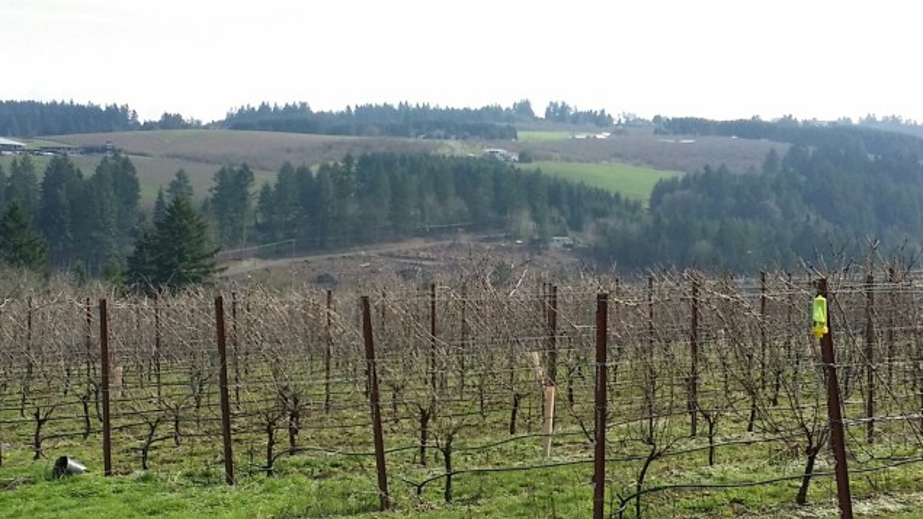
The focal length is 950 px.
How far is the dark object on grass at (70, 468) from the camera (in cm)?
960.9
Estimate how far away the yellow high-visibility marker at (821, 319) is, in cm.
535.9
